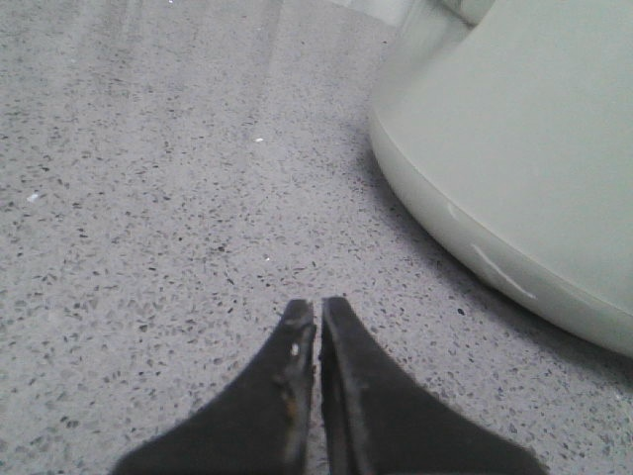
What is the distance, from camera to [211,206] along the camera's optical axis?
213 mm

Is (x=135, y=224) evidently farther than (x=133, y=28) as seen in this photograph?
No

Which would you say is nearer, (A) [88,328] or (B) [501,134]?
(A) [88,328]

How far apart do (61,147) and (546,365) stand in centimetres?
22.3

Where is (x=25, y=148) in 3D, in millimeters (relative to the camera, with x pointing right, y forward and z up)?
(-119, 201, 28)

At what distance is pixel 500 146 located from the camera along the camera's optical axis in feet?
0.611

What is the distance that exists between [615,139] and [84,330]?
181 mm

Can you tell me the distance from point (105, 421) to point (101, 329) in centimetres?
3.0

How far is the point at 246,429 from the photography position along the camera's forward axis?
0.060m

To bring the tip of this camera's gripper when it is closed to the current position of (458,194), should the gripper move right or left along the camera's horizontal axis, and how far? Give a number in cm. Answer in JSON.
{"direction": "right", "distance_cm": 5.8}

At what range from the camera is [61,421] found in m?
0.127

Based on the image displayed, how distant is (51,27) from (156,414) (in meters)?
0.256

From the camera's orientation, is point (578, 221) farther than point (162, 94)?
No

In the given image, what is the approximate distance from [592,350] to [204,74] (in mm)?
265

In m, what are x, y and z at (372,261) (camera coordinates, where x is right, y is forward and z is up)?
(0.025, 0.220, -0.020)

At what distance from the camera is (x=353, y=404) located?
2.68 inches

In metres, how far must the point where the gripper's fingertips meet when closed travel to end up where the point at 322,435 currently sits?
0.045

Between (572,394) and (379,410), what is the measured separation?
0.166 metres

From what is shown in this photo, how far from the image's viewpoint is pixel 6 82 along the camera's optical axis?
0.765ft

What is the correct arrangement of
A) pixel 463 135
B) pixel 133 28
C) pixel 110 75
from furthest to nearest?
pixel 133 28 → pixel 110 75 → pixel 463 135

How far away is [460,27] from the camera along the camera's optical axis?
198 millimetres

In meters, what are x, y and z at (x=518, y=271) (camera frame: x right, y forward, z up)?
(0.078, 0.190, -0.021)

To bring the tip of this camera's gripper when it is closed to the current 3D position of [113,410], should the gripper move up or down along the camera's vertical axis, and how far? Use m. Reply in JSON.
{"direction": "down", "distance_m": 0.019}

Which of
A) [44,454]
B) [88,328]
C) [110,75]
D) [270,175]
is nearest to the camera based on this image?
[44,454]

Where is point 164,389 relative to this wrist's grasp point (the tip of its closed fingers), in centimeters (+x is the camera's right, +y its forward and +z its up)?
(-4.4, 2.5, -1.7)

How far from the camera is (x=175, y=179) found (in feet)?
0.717

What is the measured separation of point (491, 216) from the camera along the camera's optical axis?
190mm
